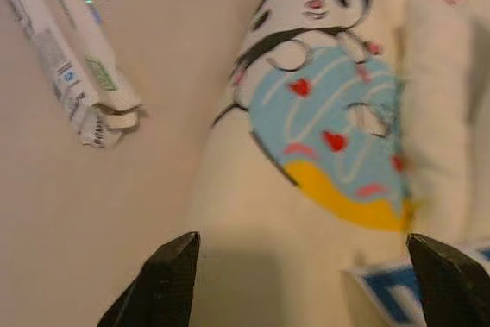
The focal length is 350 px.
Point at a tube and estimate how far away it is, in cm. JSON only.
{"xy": [73, 73], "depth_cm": 18.6}
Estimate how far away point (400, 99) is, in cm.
21.6
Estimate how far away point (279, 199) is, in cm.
15.0
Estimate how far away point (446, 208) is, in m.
0.175
